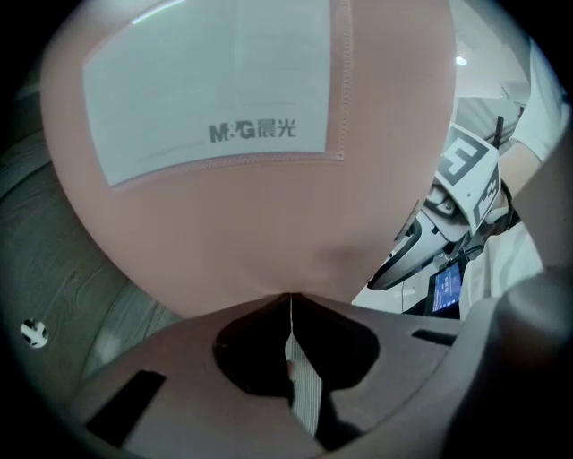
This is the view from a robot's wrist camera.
Point 389,272 lies at roughly 113 millimeters from the camera.
Point 389,281 sits 112 millimeters from the camera.
